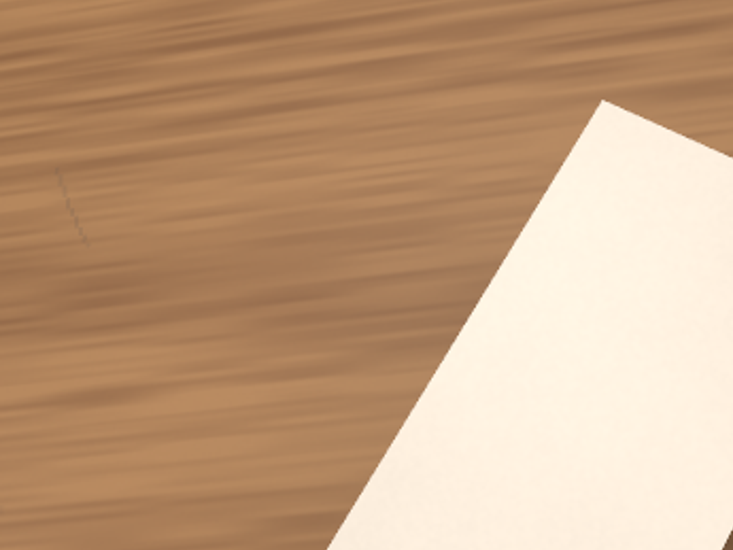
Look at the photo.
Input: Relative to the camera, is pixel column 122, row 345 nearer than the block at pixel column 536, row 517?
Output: Nope.
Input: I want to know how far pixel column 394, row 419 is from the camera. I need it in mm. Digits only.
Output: 131
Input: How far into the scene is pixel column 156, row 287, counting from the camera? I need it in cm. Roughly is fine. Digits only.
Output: 14
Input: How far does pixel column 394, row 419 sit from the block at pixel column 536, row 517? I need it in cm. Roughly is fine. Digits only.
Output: 4
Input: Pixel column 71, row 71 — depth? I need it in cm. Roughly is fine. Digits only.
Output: 16
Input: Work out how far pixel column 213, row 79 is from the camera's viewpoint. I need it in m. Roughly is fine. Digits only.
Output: 0.16
